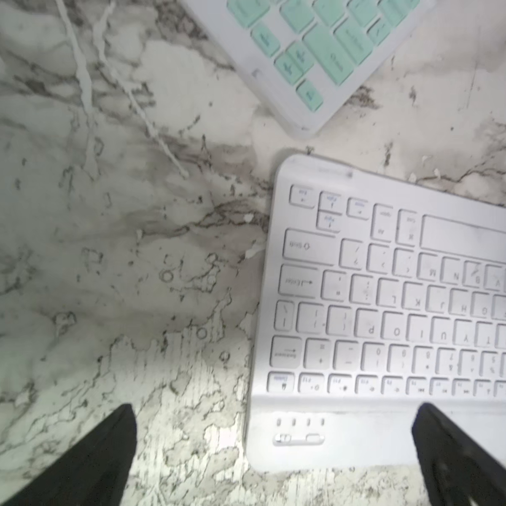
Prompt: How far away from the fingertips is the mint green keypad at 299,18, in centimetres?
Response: 17.7 cm.

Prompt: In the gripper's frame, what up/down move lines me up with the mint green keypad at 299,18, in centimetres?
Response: Up by 12.6 cm.

